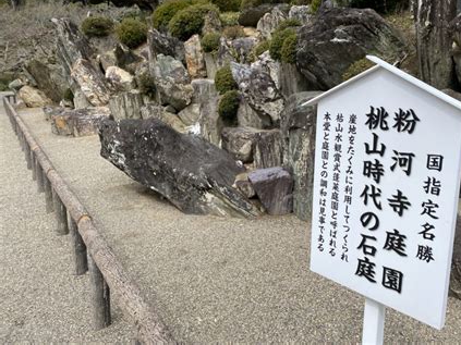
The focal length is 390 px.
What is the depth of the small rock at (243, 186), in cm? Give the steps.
Edge pixels: (241, 173), (251, 198)
Actual size ≈ 35.0 cm
Size in the image = √((251 - 241)² + (198 - 173)²) = 27 px
Distance from the camera = focal length × actual size / size in the image = 390 × 35.0 / 27 = 505.6 cm
